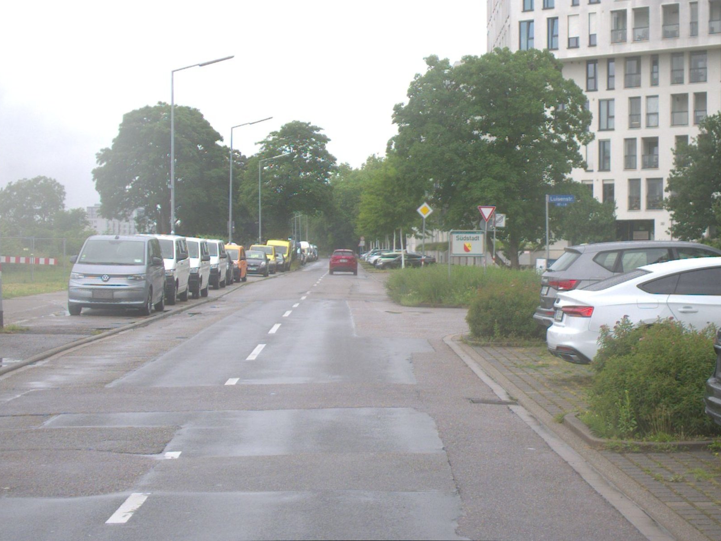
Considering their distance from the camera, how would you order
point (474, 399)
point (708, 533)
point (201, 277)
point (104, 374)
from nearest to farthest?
1. point (708, 533)
2. point (474, 399)
3. point (104, 374)
4. point (201, 277)

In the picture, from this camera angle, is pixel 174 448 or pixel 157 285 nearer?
pixel 174 448

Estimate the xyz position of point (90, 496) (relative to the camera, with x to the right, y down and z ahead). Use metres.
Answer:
(-1.67, 1.39, 9.57)

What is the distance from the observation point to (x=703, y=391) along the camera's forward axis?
12073 mm

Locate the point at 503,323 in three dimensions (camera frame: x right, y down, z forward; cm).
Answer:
(228, 85, 2471)

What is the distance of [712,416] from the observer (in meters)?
12.1

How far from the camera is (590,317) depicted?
676 inches

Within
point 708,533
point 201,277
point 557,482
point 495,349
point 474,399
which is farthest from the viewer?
point 201,277

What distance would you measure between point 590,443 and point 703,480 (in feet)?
6.99

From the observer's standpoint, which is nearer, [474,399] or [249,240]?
[474,399]

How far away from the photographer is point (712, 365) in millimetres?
12181

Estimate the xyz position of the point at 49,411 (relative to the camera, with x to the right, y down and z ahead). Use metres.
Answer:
(-2.92, 1.32, 14.51)

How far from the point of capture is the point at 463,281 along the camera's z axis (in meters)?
42.6

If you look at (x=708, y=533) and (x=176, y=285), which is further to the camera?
(x=176, y=285)

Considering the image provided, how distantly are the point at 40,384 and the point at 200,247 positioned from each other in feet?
98.9

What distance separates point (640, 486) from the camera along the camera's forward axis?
1018 cm

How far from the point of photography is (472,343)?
80.8 feet

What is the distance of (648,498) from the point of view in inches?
379

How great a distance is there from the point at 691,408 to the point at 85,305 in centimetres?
2606

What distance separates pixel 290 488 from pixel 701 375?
385 cm

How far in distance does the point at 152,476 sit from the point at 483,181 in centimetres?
6965

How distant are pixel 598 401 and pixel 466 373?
12.0ft

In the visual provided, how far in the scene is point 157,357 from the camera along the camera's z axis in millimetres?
21036
